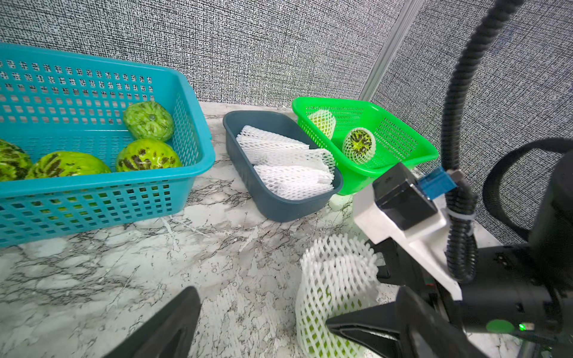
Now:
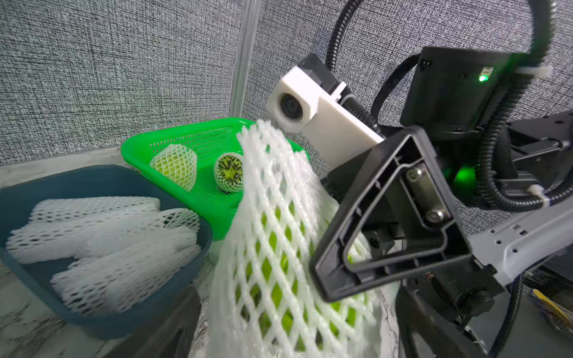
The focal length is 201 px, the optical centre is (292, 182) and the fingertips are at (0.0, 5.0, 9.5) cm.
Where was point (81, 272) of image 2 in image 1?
[267, 169]
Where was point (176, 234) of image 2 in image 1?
[320, 170]
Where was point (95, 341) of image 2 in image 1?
[261, 216]
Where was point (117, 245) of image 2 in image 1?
[285, 162]
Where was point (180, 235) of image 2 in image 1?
[323, 172]
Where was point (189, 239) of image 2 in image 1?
[328, 177]
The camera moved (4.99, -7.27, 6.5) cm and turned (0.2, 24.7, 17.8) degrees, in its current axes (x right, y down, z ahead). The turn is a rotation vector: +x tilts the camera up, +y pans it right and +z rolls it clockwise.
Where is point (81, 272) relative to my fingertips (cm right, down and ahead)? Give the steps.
Same point in image 1: (267, 169)
Lens distortion: small
With the camera's turn undone = (267, 169) rotated by (-0.2, -24.7, -17.8) degrees = (166, 192)
Disparity in x = 166 - 81 = 85 px
Pixels from centre = 166 - 292 = -126 px
Depth = (focal length * move right - pixels from centre * move ahead) / disparity = (201 * 4.99 - (-126) * 6.5) / 85 = (1002.99 - (-819)) / 85 = 1821.99 / 85 = 21.4 cm
Right of the camera ≈ -22.7 cm
Down from the camera ≈ 9.0 cm
From the fingertips = (right, down, depth) - fingertips = (-22.7, 9.0, 21.4) - (0.0, 5.0, 9.5) = (-22.7, 4.0, 11.9) cm
Between the fingers? no
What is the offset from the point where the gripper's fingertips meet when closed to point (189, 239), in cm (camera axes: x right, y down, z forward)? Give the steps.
Same point in image 1: (328, 177)
Lens distortion: small, but non-square pixels can throw off triangulation
Depth by eye ≈ 26.8 cm
Right of the camera ≈ -13.8 cm
Down from the camera ≈ 7.2 cm
From the fingertips = (right, down, depth) - fingertips = (-13.8, 7.2, 26.8) - (0.0, 5.0, 9.5) = (-13.8, 2.2, 17.3) cm
Between the fingers? no
